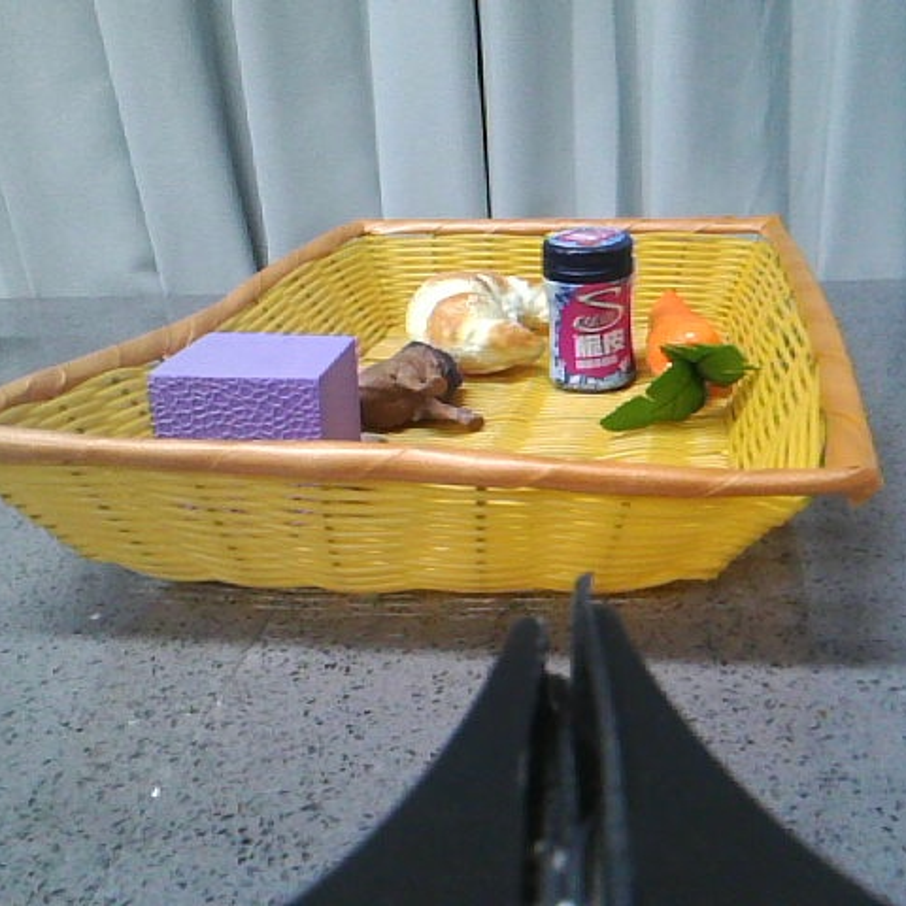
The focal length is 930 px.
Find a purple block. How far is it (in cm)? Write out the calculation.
Pixel: (255, 384)
Endpoints: (148, 386), (357, 386)
Size in the image = 357 − 148 = 209 px
Physical size ≈ 7.6 cm
Depth = focal length × physical size ÷ size in the image = 930 × 7.6 ÷ 209 = 33.8 cm
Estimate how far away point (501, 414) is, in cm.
47.5
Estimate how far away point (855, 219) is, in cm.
73.3
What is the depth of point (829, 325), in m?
0.367
